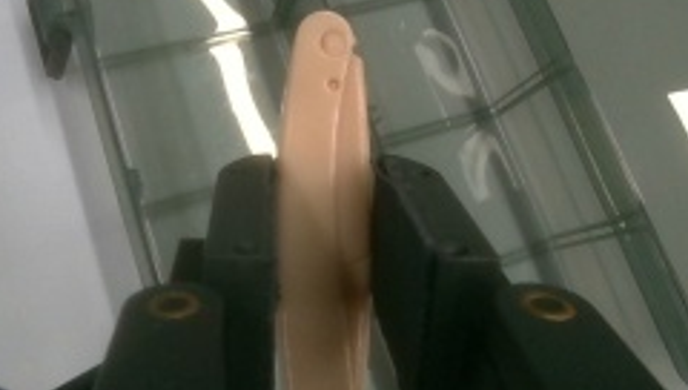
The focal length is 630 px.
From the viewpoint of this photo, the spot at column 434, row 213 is 80 mm away.
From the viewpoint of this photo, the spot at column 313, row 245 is 86 mm away.
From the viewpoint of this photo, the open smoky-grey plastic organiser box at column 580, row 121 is 193 mm away.
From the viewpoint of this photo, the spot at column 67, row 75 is 180 mm away.
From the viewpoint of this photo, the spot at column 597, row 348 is 65 mm away.
